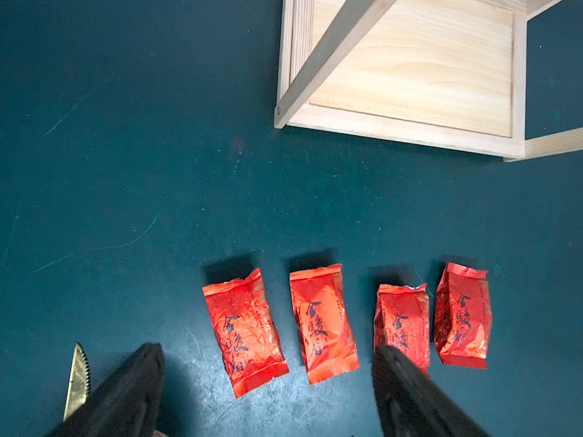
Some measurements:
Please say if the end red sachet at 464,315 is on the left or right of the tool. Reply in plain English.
Easy: right.
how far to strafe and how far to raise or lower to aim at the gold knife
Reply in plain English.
Adjust 16.2 centimetres left and 13.5 centimetres down.
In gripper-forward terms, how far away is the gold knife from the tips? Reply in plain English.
8.7 centimetres along the approach axis.
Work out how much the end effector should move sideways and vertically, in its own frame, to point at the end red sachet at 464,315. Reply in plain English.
It's 21.1 centimetres right and 14.2 centimetres down.
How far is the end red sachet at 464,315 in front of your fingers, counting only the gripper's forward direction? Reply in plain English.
That'd be 15.0 centimetres.
